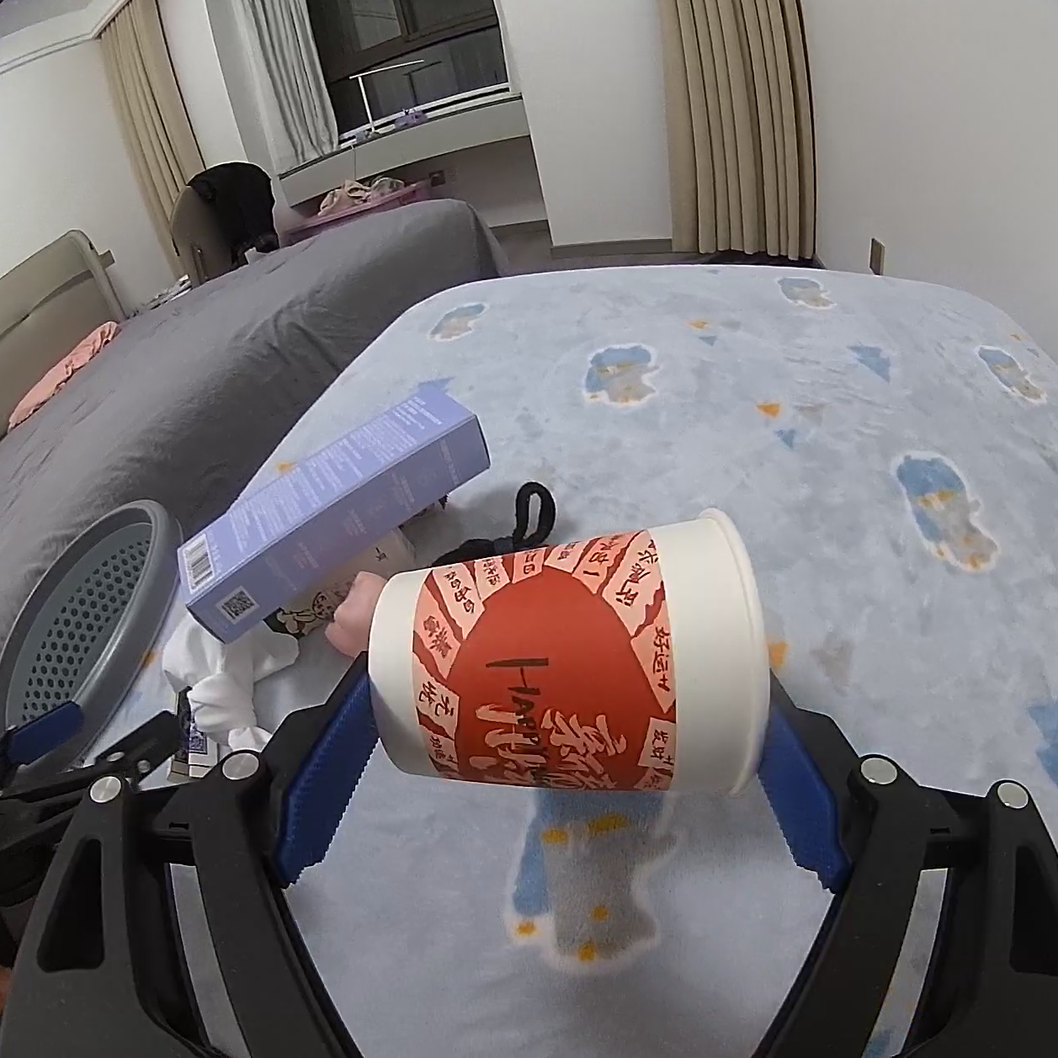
If the photo were flipped vertically, which side would the lilac box at (362, 486) be on, left or right? Return JSON.
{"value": "left"}

Which side of the image centre has room free of the lilac box at (362, 486), right or left? Return JSON.
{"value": "right"}

